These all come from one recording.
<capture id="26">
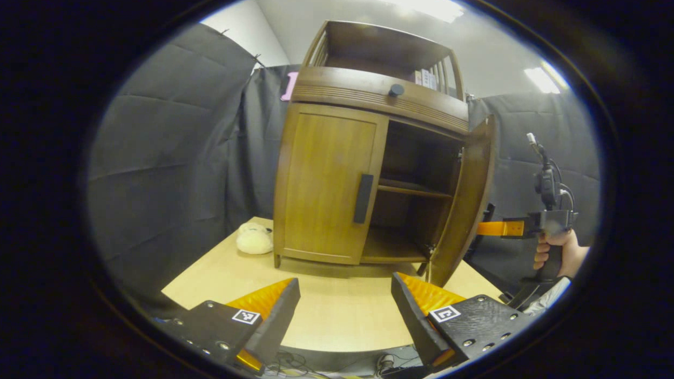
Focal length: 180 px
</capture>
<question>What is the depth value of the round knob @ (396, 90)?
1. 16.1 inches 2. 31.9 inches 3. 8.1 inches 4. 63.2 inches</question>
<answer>1.</answer>
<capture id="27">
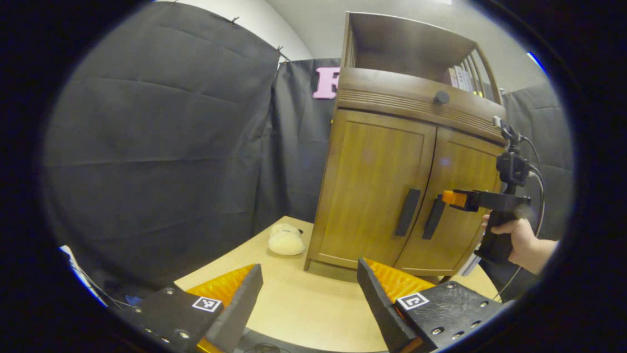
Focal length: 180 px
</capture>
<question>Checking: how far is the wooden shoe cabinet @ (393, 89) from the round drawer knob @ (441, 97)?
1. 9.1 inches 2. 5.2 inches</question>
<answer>2.</answer>
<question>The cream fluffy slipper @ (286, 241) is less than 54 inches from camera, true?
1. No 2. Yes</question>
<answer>2.</answer>
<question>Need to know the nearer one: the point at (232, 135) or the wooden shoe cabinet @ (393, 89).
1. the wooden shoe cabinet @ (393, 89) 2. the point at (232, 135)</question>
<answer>1.</answer>
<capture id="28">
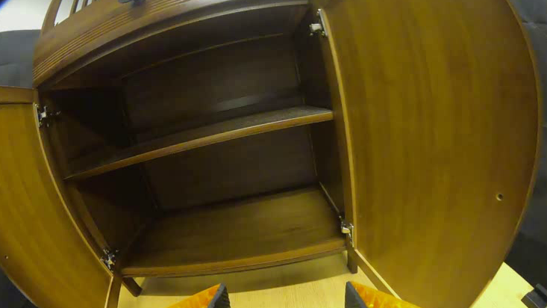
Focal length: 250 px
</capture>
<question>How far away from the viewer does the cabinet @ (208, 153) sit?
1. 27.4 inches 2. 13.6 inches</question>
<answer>1.</answer>
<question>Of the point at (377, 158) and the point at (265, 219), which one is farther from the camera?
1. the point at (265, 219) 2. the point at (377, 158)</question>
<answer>1.</answer>
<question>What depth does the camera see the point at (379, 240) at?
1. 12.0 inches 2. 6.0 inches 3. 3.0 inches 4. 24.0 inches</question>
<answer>1.</answer>
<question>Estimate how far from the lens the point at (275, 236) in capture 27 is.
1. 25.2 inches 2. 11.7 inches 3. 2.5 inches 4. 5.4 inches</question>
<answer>1.</answer>
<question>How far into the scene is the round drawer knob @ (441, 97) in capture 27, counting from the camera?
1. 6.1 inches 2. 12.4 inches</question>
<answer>2.</answer>
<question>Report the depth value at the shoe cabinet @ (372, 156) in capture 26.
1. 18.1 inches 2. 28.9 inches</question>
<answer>1.</answer>
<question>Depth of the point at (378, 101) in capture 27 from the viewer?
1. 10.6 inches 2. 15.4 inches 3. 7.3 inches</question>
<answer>2.</answer>
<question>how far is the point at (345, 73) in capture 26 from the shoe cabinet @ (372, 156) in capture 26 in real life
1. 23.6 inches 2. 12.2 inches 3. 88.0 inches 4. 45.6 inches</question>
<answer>2.</answer>
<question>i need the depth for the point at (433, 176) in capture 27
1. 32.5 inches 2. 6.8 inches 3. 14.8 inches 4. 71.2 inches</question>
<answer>3.</answer>
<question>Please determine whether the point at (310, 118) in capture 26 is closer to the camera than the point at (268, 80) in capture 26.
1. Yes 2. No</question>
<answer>1.</answer>
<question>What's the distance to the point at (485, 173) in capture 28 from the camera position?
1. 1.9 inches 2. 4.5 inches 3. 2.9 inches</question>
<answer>2.</answer>
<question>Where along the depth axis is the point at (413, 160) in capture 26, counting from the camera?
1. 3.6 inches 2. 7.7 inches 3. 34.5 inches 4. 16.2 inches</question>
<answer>3.</answer>
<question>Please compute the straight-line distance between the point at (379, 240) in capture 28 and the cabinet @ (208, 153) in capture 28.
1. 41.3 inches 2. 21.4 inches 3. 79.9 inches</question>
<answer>2.</answer>
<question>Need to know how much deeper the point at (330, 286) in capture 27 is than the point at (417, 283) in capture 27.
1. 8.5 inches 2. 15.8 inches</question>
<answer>2.</answer>
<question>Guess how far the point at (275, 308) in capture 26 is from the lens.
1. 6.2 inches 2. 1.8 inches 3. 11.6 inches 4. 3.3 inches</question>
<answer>4.</answer>
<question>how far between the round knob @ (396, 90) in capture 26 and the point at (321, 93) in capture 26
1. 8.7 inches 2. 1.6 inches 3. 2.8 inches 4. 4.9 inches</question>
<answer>1.</answer>
